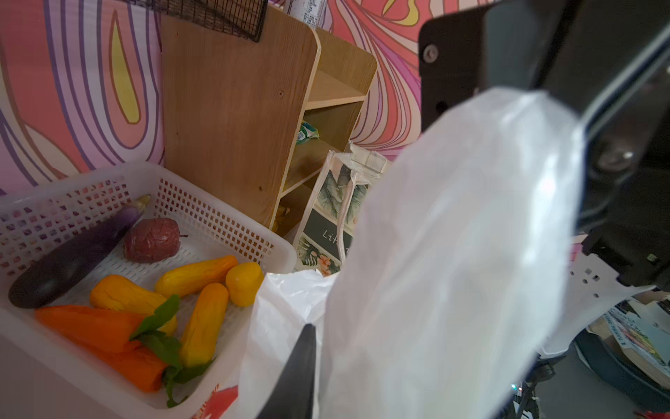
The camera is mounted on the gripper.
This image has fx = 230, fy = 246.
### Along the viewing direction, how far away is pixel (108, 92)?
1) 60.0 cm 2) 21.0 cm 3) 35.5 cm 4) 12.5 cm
3

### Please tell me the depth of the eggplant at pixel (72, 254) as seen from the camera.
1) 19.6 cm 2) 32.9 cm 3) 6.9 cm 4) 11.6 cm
2

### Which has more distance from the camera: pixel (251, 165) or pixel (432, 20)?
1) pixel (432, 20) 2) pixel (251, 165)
2

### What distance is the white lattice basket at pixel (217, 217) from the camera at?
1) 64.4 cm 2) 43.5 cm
2

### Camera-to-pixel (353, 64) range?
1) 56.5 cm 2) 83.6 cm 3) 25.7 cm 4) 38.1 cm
1

